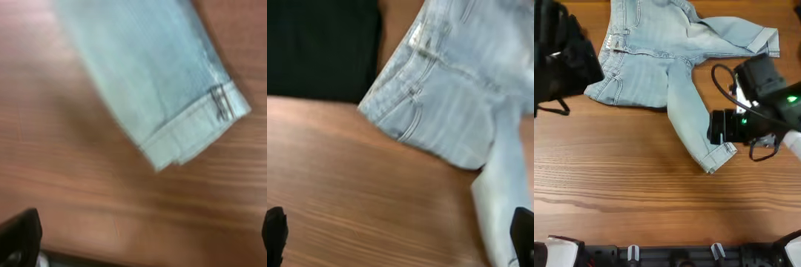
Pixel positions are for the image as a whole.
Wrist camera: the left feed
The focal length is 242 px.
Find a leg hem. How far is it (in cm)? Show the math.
Position in the image: (189, 137)
Edges: (151, 162), (240, 93)
Apparent span = √((240 - 151)² + (162 - 93)²) = 113 px
Actual span ≈ 12.8 cm
Depth = focal length · actual span / apparent span = 242 · 12.8 / 113 = 27.4 cm
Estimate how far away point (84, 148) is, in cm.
31.2
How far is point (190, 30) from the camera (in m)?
0.24
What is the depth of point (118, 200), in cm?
32.3
